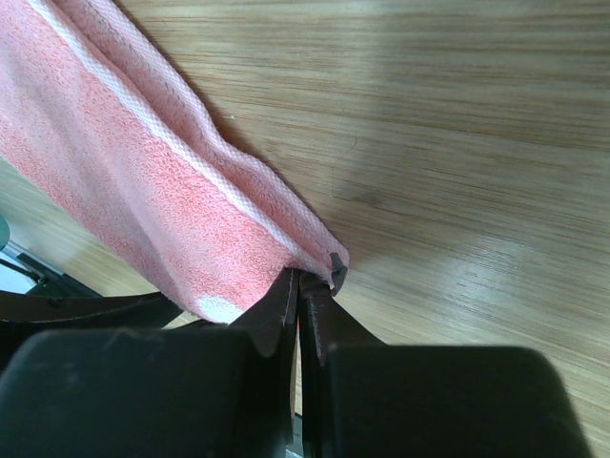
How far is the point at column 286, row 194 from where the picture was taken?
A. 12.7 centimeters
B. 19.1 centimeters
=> A
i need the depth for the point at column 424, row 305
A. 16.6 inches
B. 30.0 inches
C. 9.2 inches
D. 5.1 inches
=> D
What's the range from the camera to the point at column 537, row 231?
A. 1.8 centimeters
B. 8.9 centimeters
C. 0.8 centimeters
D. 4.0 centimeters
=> B
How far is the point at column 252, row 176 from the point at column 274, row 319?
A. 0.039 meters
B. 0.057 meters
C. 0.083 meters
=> B
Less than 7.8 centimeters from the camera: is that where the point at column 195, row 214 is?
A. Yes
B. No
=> B
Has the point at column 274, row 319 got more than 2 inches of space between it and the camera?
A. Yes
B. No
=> A
